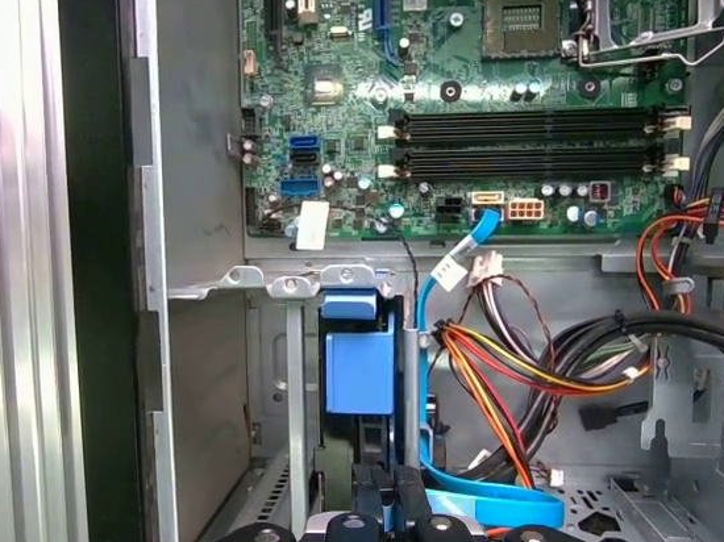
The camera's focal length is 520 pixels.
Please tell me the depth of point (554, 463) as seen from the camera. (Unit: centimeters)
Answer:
31.5 cm.
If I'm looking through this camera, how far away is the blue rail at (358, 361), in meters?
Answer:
0.164 m.
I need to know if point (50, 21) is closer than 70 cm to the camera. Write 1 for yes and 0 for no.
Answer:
1
